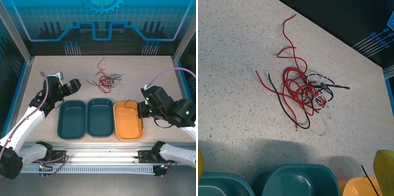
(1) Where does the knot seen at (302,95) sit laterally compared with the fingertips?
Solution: 34 mm right.
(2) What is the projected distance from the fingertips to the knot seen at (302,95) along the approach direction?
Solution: 303 mm.
